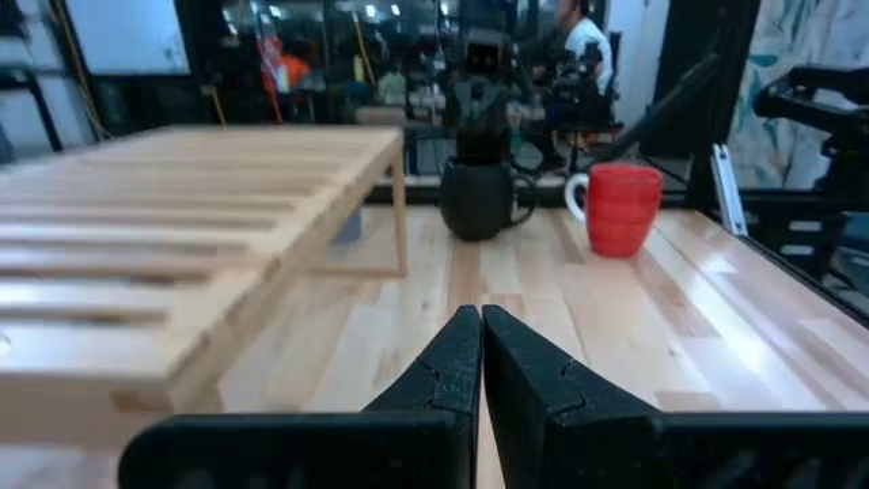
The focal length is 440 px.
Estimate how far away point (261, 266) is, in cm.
17.0
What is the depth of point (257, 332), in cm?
16.5
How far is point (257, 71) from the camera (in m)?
4.255
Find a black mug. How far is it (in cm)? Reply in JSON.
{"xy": [478, 185], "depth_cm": 59.3}
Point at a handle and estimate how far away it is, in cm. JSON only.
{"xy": [577, 181], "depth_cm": 63.2}
